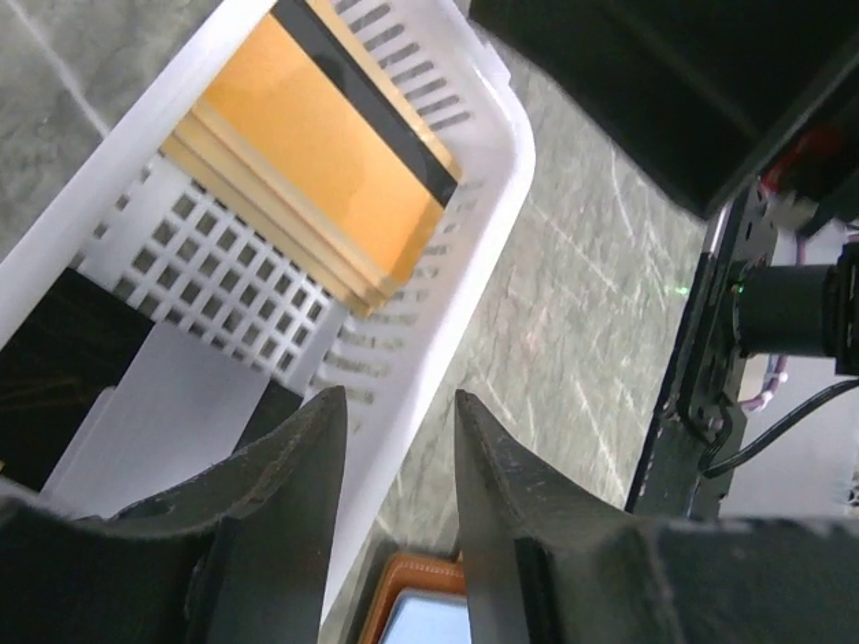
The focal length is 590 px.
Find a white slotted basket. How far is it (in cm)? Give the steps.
Position in the image: (132, 225)
Edges: (54, 200), (437, 388)
Span in pixels = √((437 - 54)² + (388 - 200)²) = 427 px
Actual span ≈ 10.7 cm
Distance from the camera = focal length × actual span / span in pixels = 590 × 10.7 / 427 = 14.8 cm
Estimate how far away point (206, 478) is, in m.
0.089
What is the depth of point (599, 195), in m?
0.313
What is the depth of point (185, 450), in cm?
15.6
